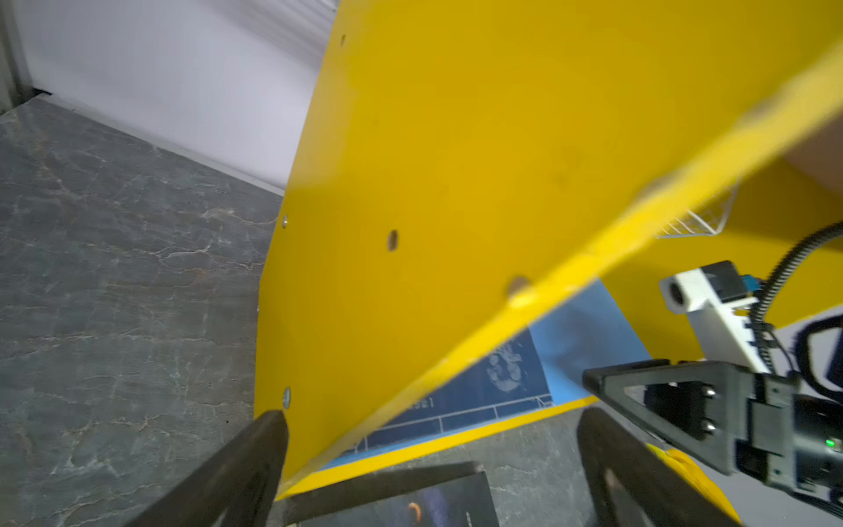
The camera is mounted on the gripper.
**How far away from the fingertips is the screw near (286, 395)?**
About 4.2 in.

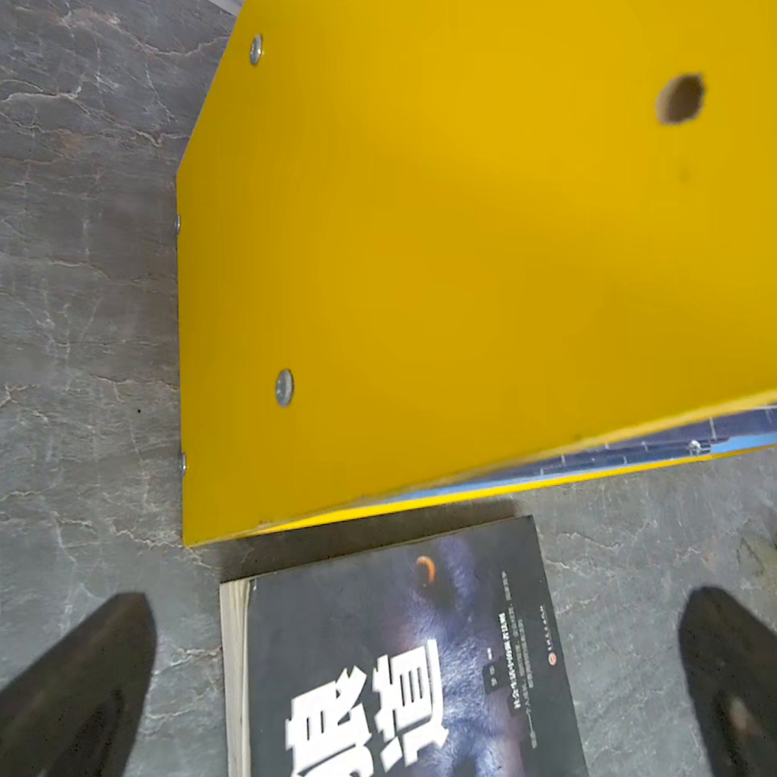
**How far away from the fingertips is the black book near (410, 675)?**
About 8.9 in.

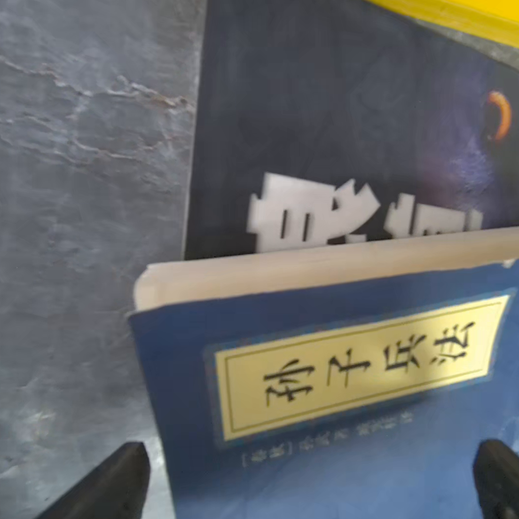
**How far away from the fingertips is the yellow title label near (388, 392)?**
About 1.3 in.

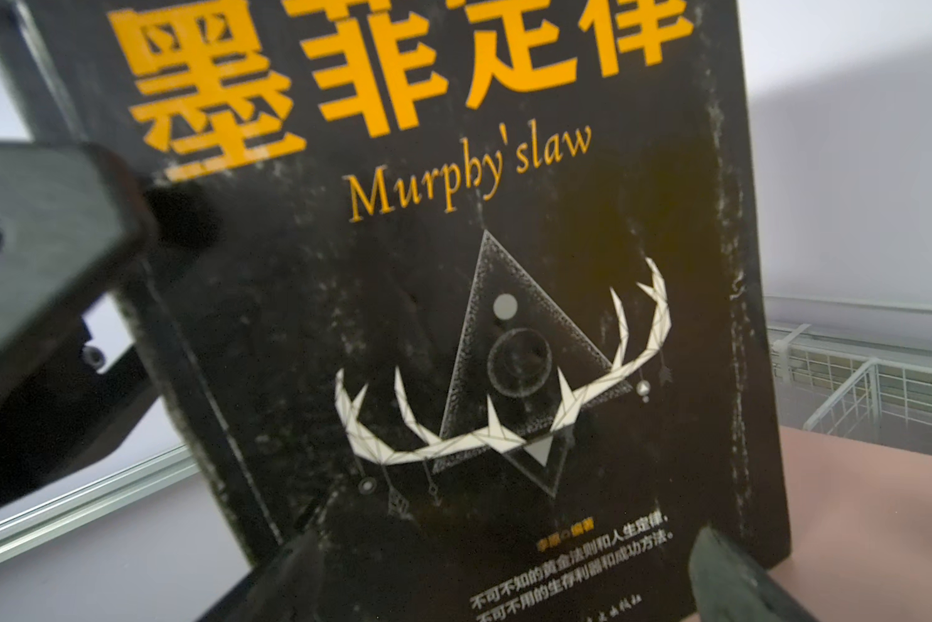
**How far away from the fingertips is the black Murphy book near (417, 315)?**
About 2.1 in.

